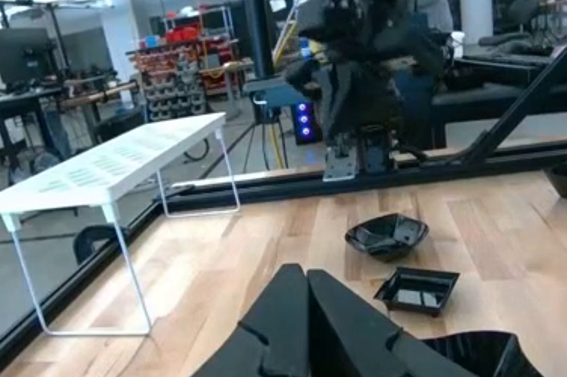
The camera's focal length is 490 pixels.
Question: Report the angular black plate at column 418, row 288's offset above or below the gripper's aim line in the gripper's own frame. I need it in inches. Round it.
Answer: 6 in down.

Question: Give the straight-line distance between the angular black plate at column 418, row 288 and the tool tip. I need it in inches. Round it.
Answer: Roughly 14 in.

